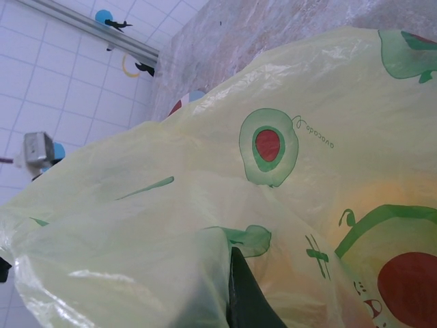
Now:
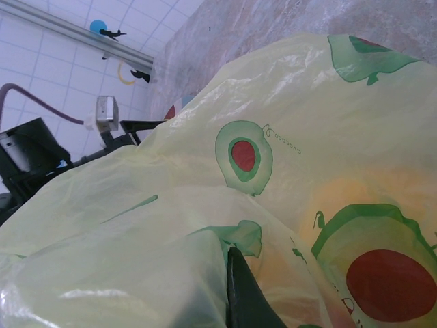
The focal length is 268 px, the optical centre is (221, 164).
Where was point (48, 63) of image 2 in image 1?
[52, 52]
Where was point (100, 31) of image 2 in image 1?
[106, 22]
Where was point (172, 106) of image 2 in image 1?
[178, 101]
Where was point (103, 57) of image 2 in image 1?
[107, 48]
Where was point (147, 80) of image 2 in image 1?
[152, 74]
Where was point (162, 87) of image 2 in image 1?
[168, 81]
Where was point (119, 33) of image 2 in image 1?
[125, 24]
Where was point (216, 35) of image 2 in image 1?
[228, 30]
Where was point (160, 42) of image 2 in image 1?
[166, 35]
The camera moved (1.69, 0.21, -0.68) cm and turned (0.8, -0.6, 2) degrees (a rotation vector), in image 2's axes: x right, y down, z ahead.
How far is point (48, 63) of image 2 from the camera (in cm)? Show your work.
In image 1: (52, 52)
Lens distortion: small
Without the rotation = (52, 52) rotated by (-0.8, 0.6, -2) degrees = (53, 63)
Shift in x = 53 - 48 = 5 px, too small to triangulate
Estimated depth ≈ 70.4 cm
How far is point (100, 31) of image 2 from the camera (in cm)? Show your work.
In image 1: (106, 22)
Lens distortion: small
Without the rotation = (106, 22) rotated by (-0.8, 0.6, -2) degrees = (105, 31)
Shift in x = 105 - 100 = 5 px, too small to triangulate
Estimated depth ≈ 73.7 cm
